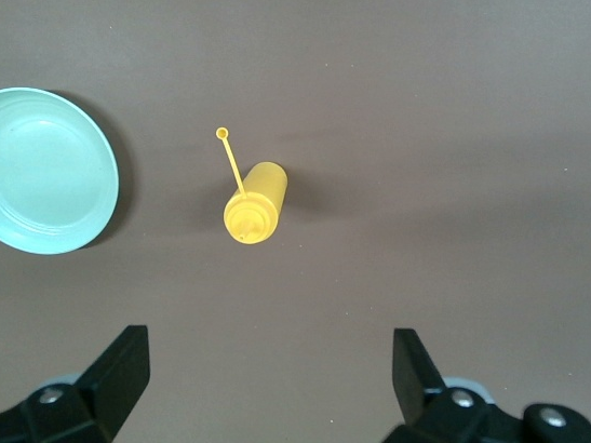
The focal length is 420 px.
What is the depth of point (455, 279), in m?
0.525
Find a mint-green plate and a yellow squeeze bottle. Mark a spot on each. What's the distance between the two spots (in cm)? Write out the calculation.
Mint-green plate: pixel (36, 177), depth: about 50.7 cm
Yellow squeeze bottle: pixel (252, 210), depth: about 35.4 cm
Gap in the image plane: about 28.4 cm
Depth gap = 50.7 - 35.4 = 15.3 cm
Total distance = sqrt(gap in the image plane^2 + depth gap^2) = sqrt(28.4^2 + 15.3^2) = 32.3 cm
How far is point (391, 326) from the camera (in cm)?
54.4
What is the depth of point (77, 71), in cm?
47.9
